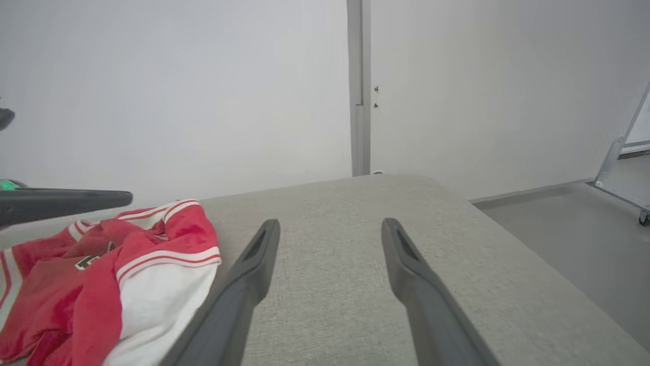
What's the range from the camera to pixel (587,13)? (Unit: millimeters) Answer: Depth: 607 millimeters.
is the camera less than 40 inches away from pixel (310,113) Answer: yes
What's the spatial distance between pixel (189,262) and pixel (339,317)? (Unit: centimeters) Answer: Around 13.3 centimeters, point to point.
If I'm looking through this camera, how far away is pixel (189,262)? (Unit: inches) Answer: Its depth is about 8.2 inches.
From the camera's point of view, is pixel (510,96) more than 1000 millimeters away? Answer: no
